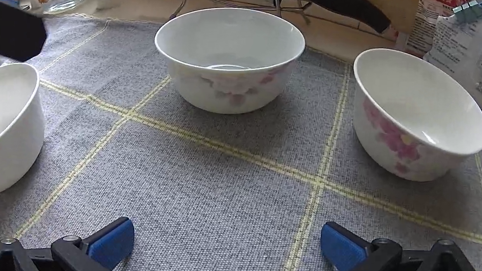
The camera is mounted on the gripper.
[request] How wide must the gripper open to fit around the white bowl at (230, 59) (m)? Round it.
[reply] 0.08 m
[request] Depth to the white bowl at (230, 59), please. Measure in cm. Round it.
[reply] 25 cm
